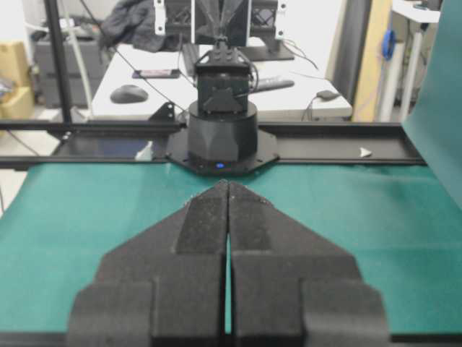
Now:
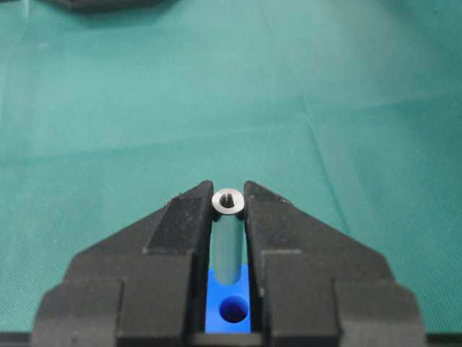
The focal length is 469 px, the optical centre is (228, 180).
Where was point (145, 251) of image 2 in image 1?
on the gripper
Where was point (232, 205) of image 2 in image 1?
moved
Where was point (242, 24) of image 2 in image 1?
[298, 194]
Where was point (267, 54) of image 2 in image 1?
[312, 213]
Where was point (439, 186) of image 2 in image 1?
[405, 295]
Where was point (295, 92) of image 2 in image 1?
[326, 236]
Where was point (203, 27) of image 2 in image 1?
[274, 193]
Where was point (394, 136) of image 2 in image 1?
[383, 266]
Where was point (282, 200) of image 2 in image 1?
on the gripper
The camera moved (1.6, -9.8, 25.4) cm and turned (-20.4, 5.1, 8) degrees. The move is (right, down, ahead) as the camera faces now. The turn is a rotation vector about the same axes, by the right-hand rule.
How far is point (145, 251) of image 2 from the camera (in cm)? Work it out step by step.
In image 1: it moves with the camera, so can't triangulate
Depth ≈ 9.7 cm
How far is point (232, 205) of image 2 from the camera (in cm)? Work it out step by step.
In image 1: it moved, so can't triangulate
Depth ≈ 15.0 cm
